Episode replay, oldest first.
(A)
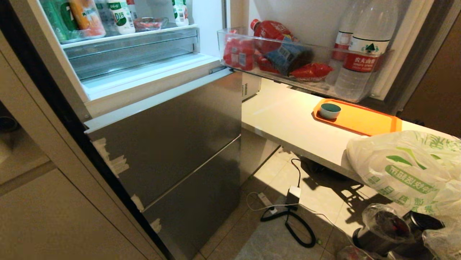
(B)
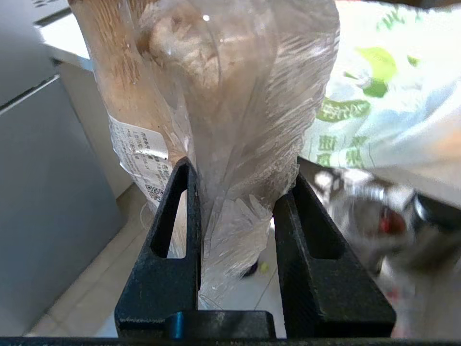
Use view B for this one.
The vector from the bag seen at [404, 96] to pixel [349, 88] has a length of 99 mm.
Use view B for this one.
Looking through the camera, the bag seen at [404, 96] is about 470 mm away.
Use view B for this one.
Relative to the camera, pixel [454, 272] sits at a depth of 1122 mm.
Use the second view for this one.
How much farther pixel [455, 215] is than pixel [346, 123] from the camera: 639 mm.
